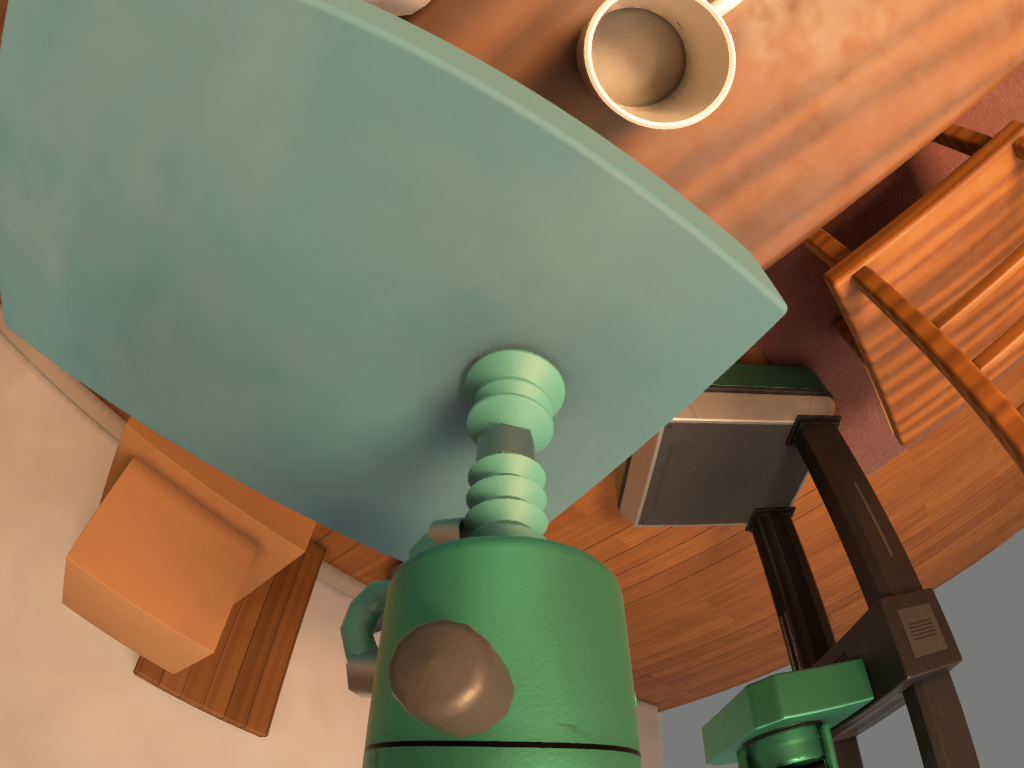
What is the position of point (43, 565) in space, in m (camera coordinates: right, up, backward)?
(-1.555, -0.602, -1.104)

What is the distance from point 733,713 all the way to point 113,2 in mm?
1100

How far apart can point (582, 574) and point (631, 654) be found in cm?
284.4

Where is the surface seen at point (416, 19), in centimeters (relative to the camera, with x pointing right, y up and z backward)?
(-7.1, 27.0, -30.6)

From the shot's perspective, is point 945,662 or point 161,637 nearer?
point 945,662

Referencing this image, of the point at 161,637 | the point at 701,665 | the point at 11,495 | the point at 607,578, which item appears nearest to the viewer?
the point at 607,578

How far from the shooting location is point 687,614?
2169 millimetres

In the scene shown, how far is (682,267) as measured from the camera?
0.10 meters

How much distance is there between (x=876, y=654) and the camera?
654mm

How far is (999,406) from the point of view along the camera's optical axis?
1.276 feet

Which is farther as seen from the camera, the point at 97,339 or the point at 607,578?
the point at 97,339

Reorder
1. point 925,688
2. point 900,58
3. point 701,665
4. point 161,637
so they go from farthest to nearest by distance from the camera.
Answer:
1. point 701,665
2. point 161,637
3. point 925,688
4. point 900,58

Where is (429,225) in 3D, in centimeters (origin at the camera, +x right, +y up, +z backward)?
(-1.7, 3.3, -10.3)

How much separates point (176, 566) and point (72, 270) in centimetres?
102.6

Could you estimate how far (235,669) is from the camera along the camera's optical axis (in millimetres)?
1367

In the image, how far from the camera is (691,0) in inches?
8.67

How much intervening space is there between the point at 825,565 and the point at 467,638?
2521 mm

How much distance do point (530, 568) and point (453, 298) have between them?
0.219 ft

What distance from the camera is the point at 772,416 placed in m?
1.16

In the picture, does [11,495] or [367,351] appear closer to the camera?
[367,351]

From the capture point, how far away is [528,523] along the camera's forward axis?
90 mm

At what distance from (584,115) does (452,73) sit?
30.8 cm

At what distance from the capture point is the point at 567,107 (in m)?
0.34
